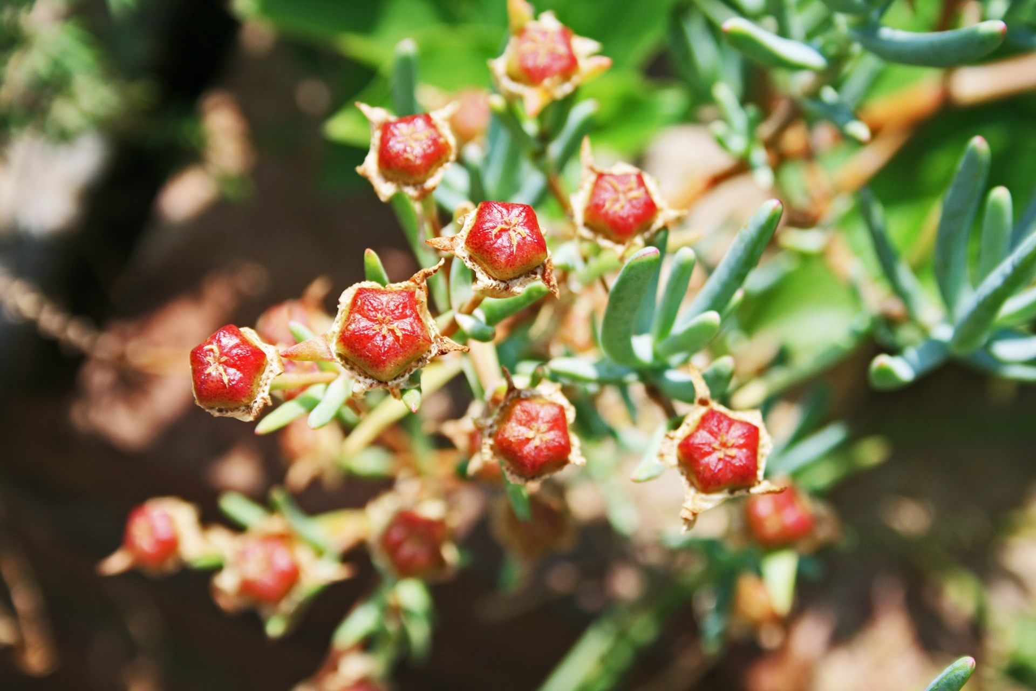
### depth check: the green succulent leaf @ [959, 224] vs the red seed capsule @ [387, 332], which is farther
green succulent leaf

### what depth is the spot at pixel [730, 422] at
(in cm)
10.2

### Depth of the spot at pixel [752, 544] from the viewer, in cm?
13.3

### Calculate the distance from the green succulent leaf @ [959, 224] to the red seed capsule @ [387, 332]. (in cm)
5.8

### What depth would a depth sensor at the camera report for the spot at pixel [915, 48], in cm?
10.8

### What's the range from the camera to the spot at pixel [600, 183], in cm?
10.6

